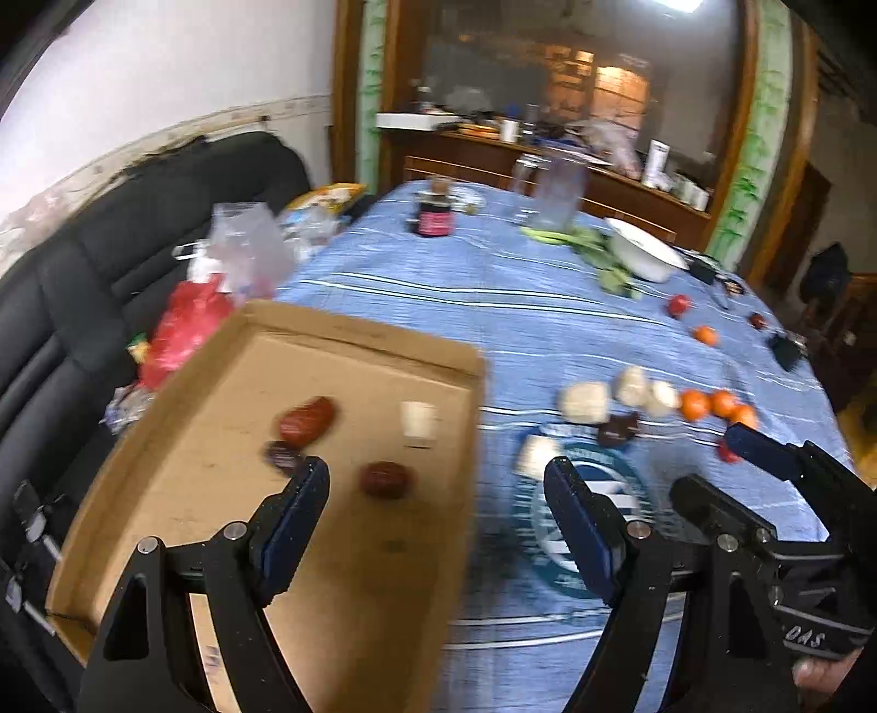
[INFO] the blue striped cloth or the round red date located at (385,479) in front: round red date
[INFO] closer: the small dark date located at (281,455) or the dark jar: small dark date
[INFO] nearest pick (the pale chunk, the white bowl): pale chunk
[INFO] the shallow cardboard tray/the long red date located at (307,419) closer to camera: long red date
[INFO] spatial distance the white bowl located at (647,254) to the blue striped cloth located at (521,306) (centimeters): 24.9
